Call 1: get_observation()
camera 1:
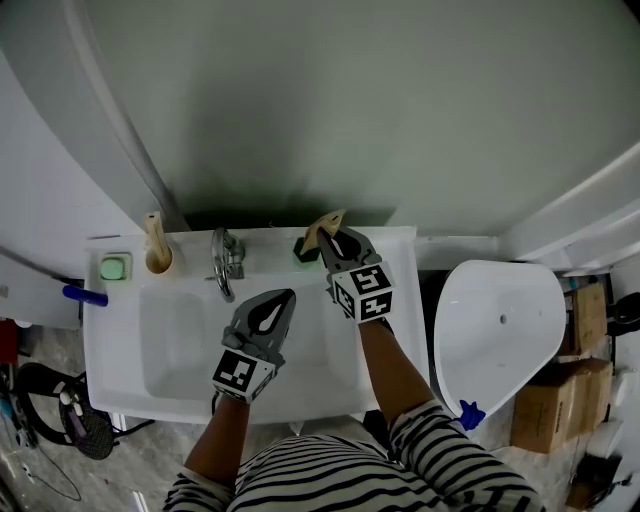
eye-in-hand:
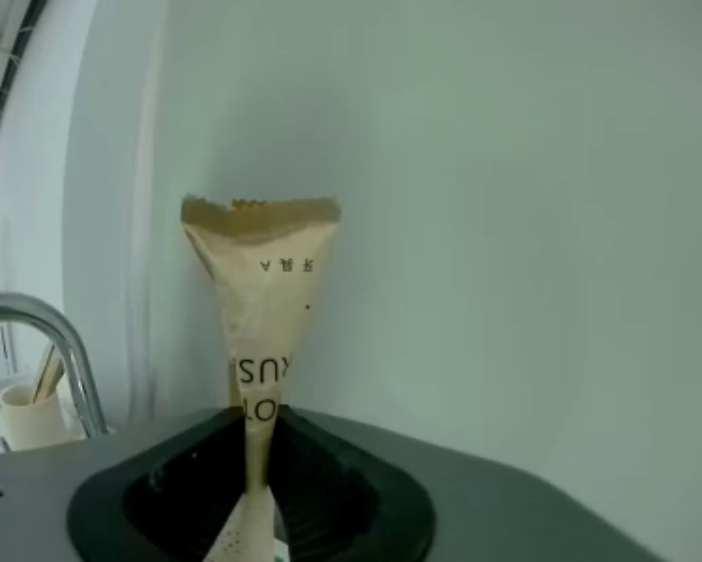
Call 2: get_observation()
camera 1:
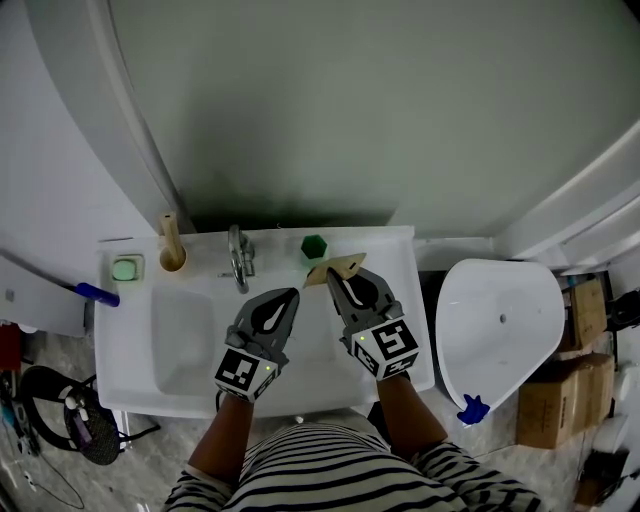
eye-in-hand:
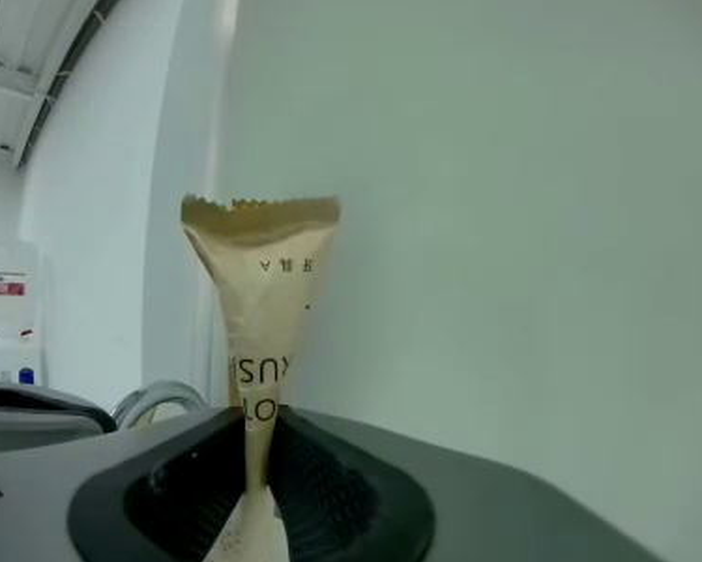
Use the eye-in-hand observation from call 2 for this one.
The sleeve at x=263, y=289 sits 82mm from the camera.
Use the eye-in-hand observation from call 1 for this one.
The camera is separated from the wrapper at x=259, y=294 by 82mm.
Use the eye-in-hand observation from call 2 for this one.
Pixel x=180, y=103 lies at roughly 472mm from the camera.
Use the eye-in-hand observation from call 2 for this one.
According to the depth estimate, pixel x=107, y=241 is 488mm from the camera.
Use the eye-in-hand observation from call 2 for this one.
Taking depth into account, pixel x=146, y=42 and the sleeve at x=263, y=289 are 936mm apart.
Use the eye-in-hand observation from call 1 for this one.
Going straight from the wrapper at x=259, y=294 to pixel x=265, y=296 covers 2mm.
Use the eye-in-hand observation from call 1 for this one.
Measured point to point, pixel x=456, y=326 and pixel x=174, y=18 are 746mm apart.
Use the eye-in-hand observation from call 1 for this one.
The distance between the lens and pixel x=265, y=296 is 83mm.
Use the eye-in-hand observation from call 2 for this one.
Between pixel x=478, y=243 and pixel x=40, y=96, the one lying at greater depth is pixel x=40, y=96.
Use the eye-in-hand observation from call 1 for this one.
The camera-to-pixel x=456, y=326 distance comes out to 274mm.
